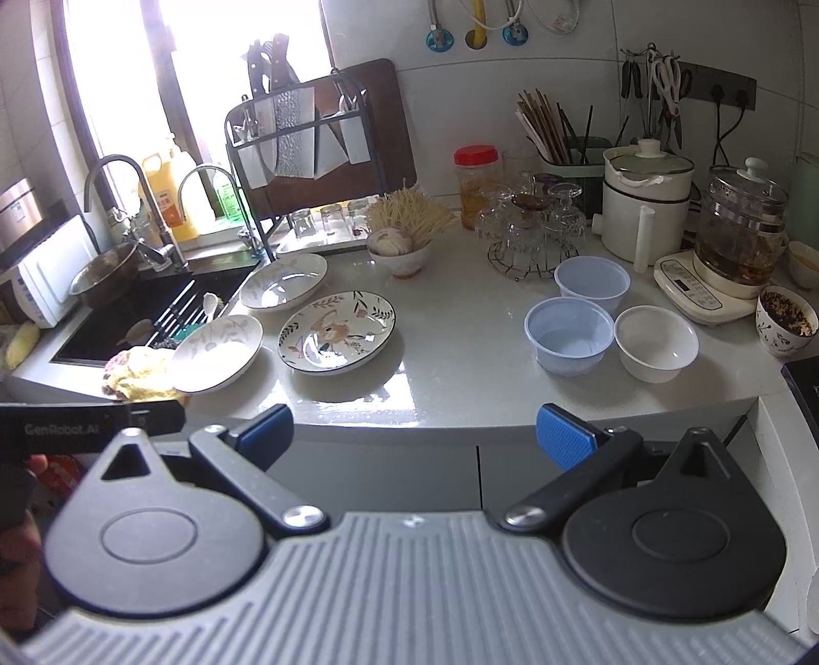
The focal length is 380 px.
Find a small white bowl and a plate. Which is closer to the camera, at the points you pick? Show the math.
Small white bowl: at (658, 342), depth ~ 44.6 cm
Plate: at (339, 331), depth ~ 57.9 cm
Comparison: 44.6 < 57.9
Closer: small white bowl
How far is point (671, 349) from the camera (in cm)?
43.0
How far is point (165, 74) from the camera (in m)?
0.776
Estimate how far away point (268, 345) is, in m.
0.596
